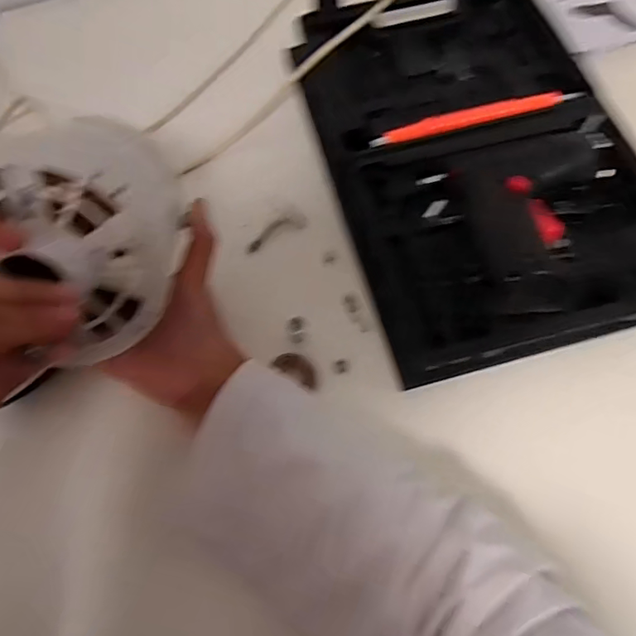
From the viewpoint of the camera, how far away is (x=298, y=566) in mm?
282

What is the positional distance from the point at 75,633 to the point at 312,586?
0.14m

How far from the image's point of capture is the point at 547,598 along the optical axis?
23.6 cm

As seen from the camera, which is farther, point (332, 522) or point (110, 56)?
point (110, 56)

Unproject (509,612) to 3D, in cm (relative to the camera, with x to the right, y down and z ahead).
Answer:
(8.7, 13.4, 23.1)

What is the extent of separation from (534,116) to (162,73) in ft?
1.30

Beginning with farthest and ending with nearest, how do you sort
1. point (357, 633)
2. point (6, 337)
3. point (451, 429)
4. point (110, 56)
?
point (110, 56) > point (451, 429) > point (357, 633) > point (6, 337)

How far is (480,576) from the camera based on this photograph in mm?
235

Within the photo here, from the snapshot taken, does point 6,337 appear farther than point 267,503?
No

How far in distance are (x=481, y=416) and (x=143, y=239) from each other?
27.2 cm

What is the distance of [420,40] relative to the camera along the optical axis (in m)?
0.44

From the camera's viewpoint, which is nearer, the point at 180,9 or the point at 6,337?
the point at 6,337

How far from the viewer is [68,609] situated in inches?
11.78

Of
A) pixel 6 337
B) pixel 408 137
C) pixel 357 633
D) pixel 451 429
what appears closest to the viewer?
pixel 6 337

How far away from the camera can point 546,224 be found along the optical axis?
32.0 cm

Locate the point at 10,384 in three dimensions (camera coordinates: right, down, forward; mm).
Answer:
(-110, 24, 182)

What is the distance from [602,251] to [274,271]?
9.13 inches

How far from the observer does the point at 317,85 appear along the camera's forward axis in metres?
0.42

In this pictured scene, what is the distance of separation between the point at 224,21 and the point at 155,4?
0.08 metres

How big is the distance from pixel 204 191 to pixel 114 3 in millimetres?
277

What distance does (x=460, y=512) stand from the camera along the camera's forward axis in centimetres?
26.3

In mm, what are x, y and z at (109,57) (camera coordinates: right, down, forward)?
(-213, -267, 521)

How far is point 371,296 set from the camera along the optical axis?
0.37m
